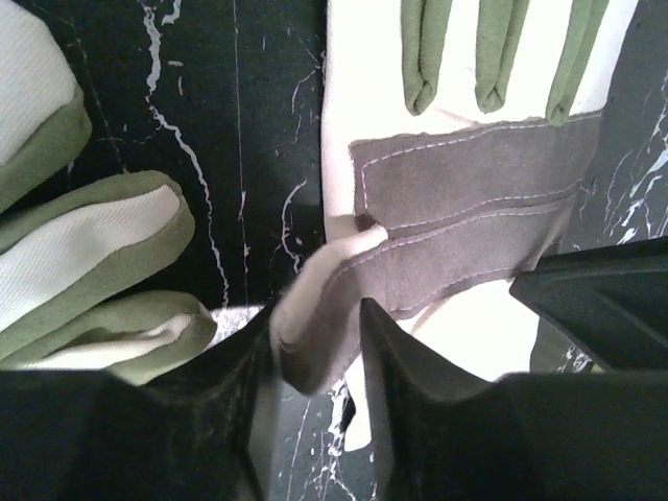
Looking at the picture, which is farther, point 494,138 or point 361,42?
point 494,138

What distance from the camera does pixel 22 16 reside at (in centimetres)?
7.7

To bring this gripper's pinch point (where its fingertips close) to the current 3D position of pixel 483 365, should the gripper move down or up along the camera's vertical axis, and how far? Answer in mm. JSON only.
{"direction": "down", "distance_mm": 44}

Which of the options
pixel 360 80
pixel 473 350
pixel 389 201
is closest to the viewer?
pixel 360 80

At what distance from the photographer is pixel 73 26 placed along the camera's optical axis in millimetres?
94

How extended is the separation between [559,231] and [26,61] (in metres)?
0.222

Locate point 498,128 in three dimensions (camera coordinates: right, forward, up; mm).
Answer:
(66, 155, 48)

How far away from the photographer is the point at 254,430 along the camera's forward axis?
0.253 feet

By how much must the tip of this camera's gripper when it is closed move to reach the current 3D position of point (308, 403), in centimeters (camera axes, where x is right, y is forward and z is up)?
(-0.7, 3.9, -5.0)

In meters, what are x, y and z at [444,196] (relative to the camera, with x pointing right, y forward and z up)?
(0.045, 0.158, 0.022)

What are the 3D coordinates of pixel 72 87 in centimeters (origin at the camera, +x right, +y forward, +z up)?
(-5.3, 8.5, 3.5)

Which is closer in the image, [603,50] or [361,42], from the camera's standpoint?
[361,42]

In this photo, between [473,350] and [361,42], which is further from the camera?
[473,350]

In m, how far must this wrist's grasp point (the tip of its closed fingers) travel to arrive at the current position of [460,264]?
0.068

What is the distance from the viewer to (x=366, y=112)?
0.425 ft

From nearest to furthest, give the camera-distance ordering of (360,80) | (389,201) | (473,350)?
(360,80), (389,201), (473,350)

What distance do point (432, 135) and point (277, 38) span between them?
0.203 ft

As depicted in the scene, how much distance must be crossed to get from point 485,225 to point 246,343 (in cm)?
12.2

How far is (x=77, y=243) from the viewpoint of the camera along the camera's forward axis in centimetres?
9.8

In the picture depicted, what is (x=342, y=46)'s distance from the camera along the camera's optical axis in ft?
0.385

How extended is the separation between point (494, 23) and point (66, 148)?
13.0 centimetres

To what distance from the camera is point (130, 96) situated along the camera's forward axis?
105mm

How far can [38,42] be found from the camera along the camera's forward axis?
3.12 inches

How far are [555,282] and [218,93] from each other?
0.159 m

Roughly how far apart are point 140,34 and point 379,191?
0.281 feet

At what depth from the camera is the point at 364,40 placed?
0.118m

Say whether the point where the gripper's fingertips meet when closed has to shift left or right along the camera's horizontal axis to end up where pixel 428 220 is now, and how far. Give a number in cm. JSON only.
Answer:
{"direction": "right", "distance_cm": 4.0}
